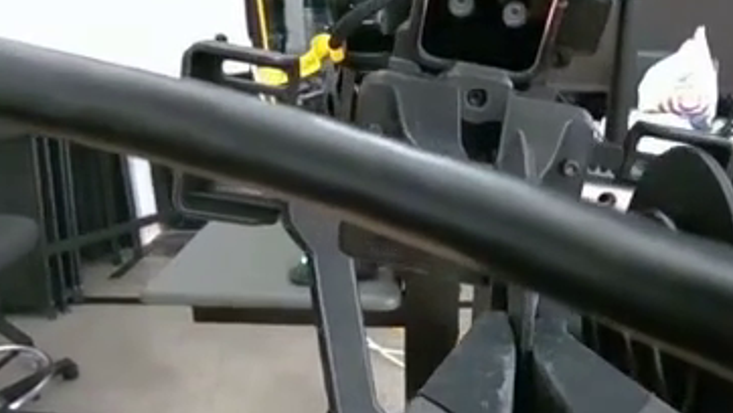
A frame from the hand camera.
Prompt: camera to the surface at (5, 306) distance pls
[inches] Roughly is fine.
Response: 110 inches from the camera.

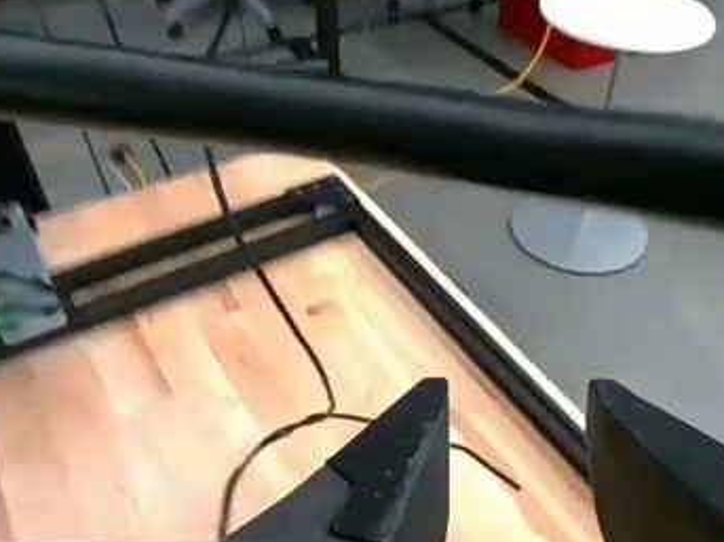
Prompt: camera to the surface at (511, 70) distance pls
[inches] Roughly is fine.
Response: 106 inches from the camera.

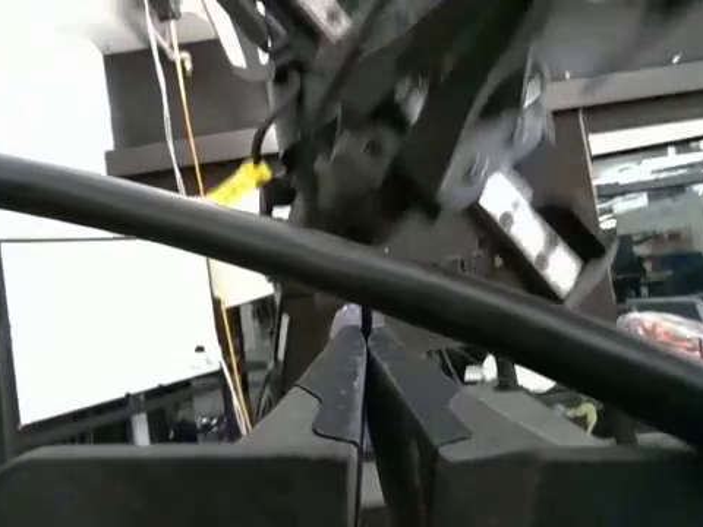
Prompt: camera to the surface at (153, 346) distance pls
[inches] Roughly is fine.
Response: 107 inches from the camera.

